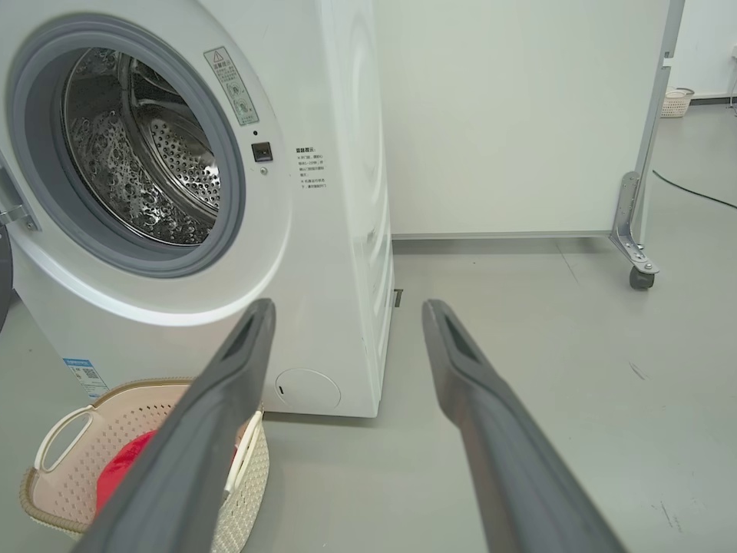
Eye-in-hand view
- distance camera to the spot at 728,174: 1615 mm
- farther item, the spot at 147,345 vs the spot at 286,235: the spot at 147,345
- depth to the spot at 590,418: 649 mm
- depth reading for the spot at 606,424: 636 mm
